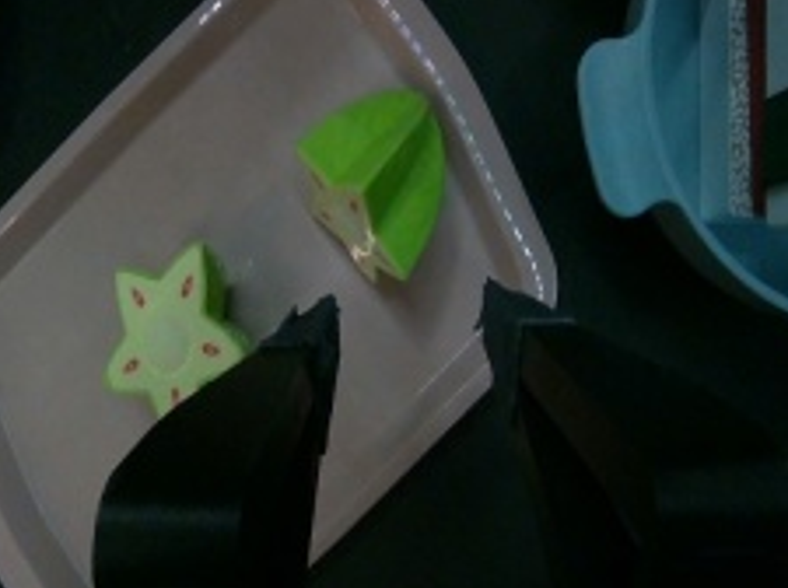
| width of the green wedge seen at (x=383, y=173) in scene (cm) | 4.7 |
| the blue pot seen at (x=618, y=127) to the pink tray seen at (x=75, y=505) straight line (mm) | 211 |
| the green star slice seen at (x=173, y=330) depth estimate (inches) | 6.8 |
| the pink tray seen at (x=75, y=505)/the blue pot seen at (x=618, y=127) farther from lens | pink tray |
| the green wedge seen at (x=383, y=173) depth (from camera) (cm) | 16.8 |
